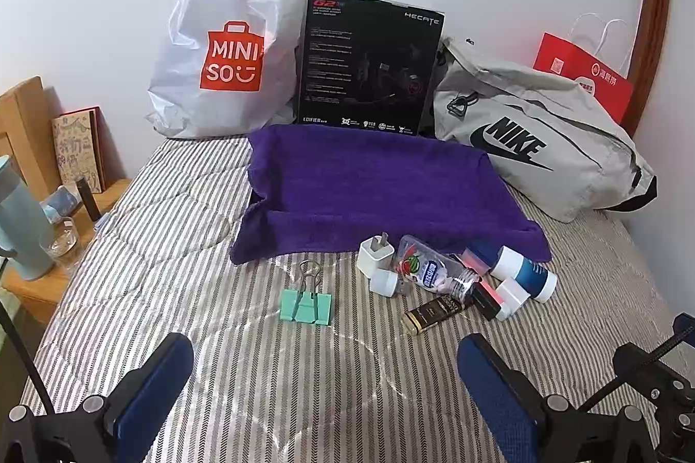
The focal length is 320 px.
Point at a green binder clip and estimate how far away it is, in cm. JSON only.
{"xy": [301, 304], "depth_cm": 26.1}
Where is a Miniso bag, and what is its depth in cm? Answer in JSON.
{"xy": [224, 70], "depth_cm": 37.2}
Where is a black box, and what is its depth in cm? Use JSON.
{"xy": [370, 54], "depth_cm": 42.1}
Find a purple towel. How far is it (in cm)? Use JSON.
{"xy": [326, 188], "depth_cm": 38.9}
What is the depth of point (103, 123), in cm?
57.9
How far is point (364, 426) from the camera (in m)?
0.202
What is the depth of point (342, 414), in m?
0.208
